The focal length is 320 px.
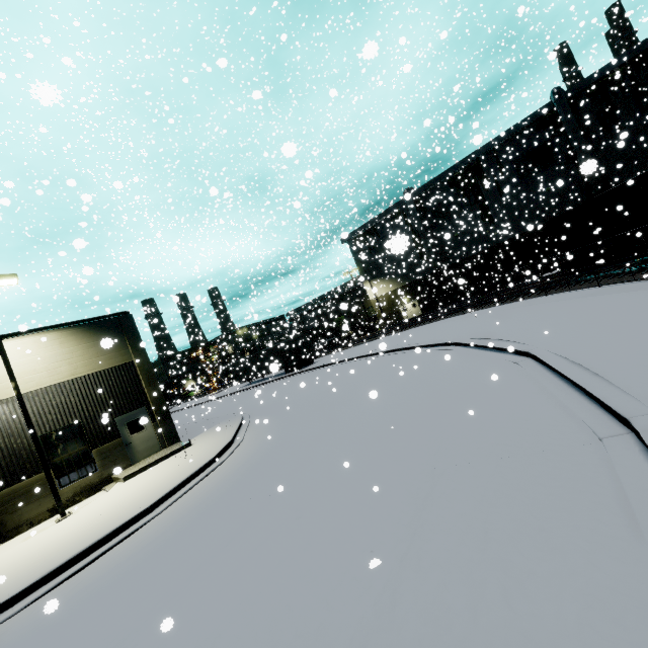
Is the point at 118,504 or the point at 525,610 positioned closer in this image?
the point at 525,610

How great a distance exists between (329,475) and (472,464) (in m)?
3.18

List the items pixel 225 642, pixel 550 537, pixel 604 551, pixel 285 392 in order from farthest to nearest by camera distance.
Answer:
pixel 285 392 > pixel 225 642 > pixel 550 537 > pixel 604 551

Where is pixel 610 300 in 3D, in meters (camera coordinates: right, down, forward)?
(10.49, -0.87, 11.88)

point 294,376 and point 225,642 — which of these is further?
point 294,376

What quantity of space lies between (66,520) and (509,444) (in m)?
14.6

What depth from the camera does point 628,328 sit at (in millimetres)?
8273

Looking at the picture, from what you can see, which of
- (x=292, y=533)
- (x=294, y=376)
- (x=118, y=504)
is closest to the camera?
(x=292, y=533)

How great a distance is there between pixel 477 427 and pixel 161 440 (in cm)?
1629

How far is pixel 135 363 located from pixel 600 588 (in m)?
19.2

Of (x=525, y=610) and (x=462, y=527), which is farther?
(x=462, y=527)

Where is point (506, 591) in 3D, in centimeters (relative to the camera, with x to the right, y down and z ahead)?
(180, 264, 319)

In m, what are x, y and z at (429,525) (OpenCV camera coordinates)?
(1.47, 2.80, 4.50)

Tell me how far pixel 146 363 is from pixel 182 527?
39.4 ft

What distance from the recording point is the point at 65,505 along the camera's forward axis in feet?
45.9

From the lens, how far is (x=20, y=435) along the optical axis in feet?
44.9

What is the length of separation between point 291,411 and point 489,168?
36.9 m

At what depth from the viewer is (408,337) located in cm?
2506

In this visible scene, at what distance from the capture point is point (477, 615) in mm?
3076

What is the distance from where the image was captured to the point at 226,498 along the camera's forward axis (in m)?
8.42

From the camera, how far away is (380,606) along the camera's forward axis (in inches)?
140

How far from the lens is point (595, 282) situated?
16938mm

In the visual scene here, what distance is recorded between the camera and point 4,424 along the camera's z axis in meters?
13.5
